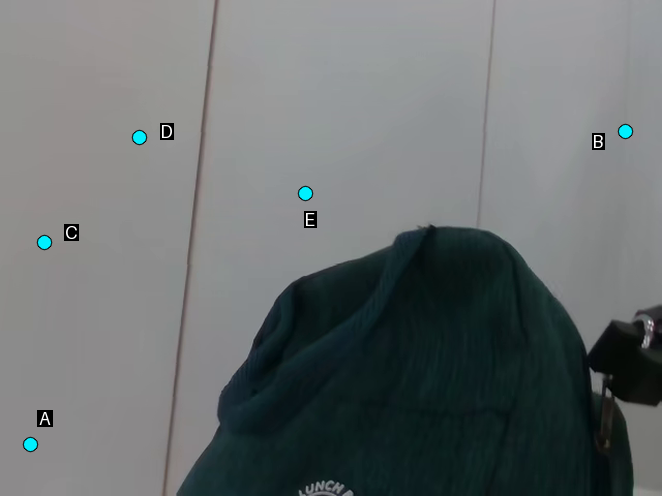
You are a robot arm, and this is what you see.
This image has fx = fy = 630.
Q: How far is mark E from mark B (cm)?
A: 66.9cm
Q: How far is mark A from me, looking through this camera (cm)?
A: 44.0cm
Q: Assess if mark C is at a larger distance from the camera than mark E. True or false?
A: False
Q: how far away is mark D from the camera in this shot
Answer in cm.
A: 49.3cm
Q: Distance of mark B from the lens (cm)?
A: 101.9cm
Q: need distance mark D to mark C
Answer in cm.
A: 10.8cm
